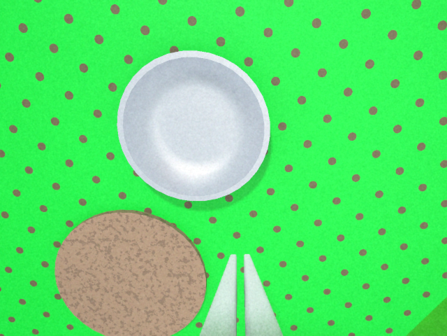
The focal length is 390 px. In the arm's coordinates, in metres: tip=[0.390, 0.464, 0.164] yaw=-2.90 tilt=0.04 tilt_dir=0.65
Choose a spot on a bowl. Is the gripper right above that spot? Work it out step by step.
Bowl: pixel (193, 125)
Going straight down, the gripper lands at: (243, 194)
Offset right in the image ≈ -0.028 m
Offset up in the image ≈ 0.043 m
Image right, in the arm's axes = (cos(yaw), sin(yaw)) = (cos(-2.90), sin(-2.90)) = (-0.971, -0.239)
Image up, in the arm's axes = (-sin(yaw), cos(yaw)) = (0.239, -0.971)
Move = offset right * image right + offset up * image up = -0.028 * (-0.971, -0.239) + 0.043 * (0.239, -0.971) = (0.037, -0.035) m
Goal = tip + move = (0.390, 0.464) + (0.037, -0.035) = (0.427, 0.429) m
Distance to move = sqrt(0.037^2 + (-0.035)^2) = 0.051 m
Lined up (within 0.02 m)? 0.051 >= 0.02, so no
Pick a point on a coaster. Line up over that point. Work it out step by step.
Coaster: pixel (131, 274)
Going straight down, the gripper lands at: (243, 194)
Offset right in the image ≈ -0.072 m
Offset up in the image ≈ -0.054 m
Image right, in the arm's axes = (cos(yaw), sin(yaw)) = (cos(-2.90), sin(-2.90)) = (-0.971, -0.239)
Image up, in the arm's axes = (-sin(yaw), cos(yaw)) = (0.239, -0.971)
Move = offset right * image right + offset up * image up = -0.072 * (-0.971, -0.239) + (-0.054) * (0.239, -0.971) = (0.057, 0.070) m
Goal = tip + move = (0.390, 0.464) + (0.057, 0.070) = (0.447, 0.534) m
Distance to move = sqrt(0.057^2 + 0.070^2) = 0.090 m
Lined up already (within 0.02 m)? 0.090 >= 0.02, so no
